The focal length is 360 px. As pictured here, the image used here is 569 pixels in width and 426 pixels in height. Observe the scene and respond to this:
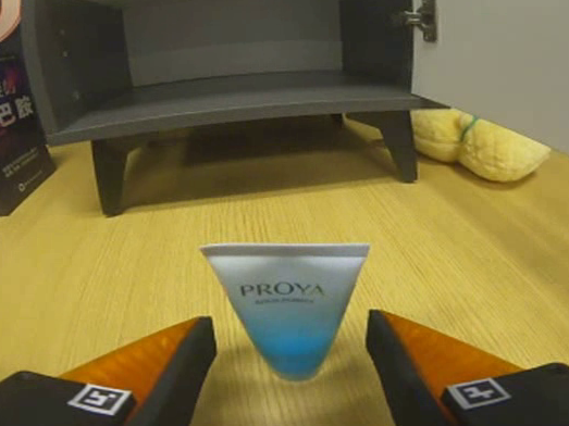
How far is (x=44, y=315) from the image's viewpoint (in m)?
0.250

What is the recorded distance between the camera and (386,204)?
385 millimetres

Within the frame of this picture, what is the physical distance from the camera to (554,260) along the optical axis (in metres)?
0.277

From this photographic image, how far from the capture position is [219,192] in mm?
432

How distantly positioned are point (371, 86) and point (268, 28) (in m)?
0.272

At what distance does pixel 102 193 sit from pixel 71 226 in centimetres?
6.1

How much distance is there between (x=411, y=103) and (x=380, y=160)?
13.7cm

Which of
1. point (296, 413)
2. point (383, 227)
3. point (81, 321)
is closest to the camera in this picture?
point (296, 413)

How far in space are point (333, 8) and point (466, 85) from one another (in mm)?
398

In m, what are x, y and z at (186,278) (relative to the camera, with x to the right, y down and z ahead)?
(-0.085, 0.066, 0.298)

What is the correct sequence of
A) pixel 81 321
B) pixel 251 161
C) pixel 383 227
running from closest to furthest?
pixel 81 321 → pixel 383 227 → pixel 251 161

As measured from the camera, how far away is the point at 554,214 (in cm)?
34.4

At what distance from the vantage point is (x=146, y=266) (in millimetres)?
312

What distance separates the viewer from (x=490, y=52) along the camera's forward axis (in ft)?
0.792

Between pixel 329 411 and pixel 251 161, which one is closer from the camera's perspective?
pixel 329 411

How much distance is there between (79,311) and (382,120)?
41.1cm

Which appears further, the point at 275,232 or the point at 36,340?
the point at 275,232

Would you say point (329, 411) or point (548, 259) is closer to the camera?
point (329, 411)

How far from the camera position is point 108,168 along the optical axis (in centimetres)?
38.9

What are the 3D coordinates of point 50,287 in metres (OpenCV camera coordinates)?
(-0.225, 0.084, 0.283)

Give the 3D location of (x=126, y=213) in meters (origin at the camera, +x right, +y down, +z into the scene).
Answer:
(-0.186, 0.002, 0.393)

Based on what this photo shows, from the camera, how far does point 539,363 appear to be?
0.602 feet

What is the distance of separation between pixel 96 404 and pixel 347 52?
26.19 inches
